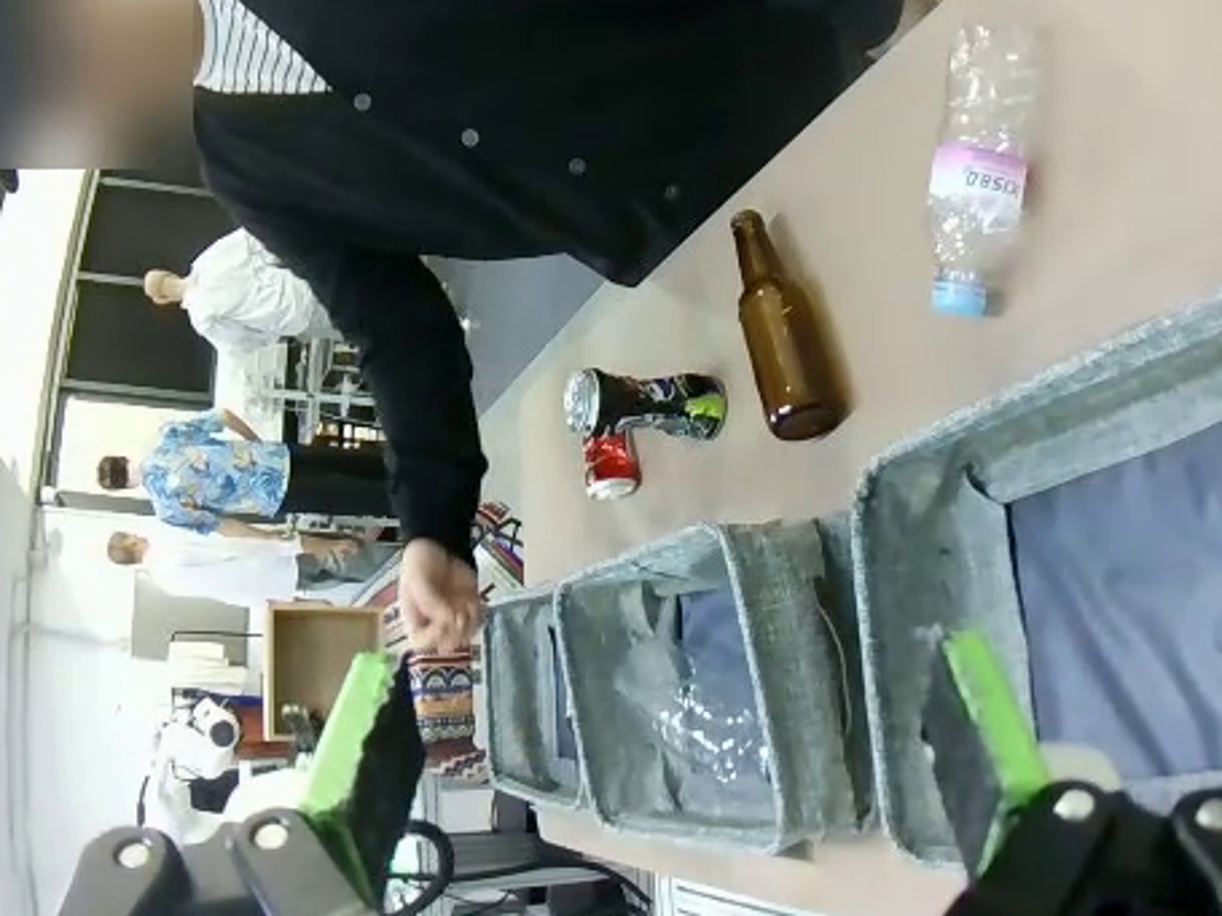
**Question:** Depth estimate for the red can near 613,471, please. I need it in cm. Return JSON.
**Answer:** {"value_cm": 96.2}

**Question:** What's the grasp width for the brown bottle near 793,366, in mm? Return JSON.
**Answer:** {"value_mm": 53}

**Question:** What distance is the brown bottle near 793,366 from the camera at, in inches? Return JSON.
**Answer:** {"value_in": 26.3}

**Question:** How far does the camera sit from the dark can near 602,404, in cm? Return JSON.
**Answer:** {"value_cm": 83.3}

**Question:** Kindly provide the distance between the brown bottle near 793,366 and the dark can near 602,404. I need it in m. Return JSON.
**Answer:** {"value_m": 0.218}

